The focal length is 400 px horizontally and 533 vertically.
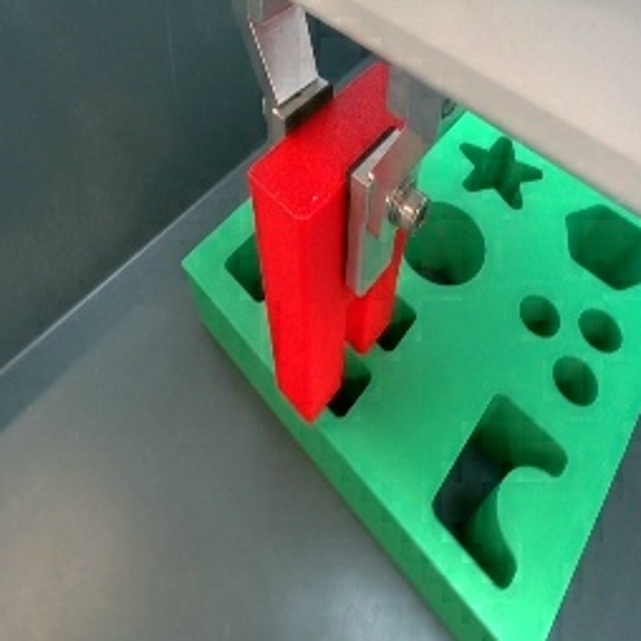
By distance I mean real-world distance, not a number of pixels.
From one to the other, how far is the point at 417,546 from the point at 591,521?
0.254ft

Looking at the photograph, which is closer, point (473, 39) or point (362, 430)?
point (473, 39)

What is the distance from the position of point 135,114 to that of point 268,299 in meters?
0.20

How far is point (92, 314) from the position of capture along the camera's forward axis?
0.928 ft

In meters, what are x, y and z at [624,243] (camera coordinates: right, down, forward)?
(0.197, -0.037, 0.257)

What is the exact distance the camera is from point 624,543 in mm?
215

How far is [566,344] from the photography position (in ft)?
0.69

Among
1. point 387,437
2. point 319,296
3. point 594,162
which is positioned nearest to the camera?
point 594,162

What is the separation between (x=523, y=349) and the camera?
8.31 inches

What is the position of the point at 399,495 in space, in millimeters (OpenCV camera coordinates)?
(36, 60, 179)

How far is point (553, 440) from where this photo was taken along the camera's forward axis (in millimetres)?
190

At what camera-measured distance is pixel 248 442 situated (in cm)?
24.1

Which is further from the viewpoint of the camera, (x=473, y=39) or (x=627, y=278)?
(x=627, y=278)

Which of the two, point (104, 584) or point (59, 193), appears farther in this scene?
point (59, 193)

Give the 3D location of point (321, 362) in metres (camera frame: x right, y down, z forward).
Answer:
(0.000, 0.013, 0.164)

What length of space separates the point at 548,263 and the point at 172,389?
242 mm

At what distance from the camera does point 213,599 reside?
205 millimetres

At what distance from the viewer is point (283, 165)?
0.12 meters

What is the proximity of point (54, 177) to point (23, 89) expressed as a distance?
0.134 feet

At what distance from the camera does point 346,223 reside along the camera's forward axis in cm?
12.6

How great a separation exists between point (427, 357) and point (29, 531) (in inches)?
9.28

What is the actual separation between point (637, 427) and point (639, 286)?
67 millimetres

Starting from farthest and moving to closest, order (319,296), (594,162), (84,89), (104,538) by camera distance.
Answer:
(84,89), (104,538), (319,296), (594,162)
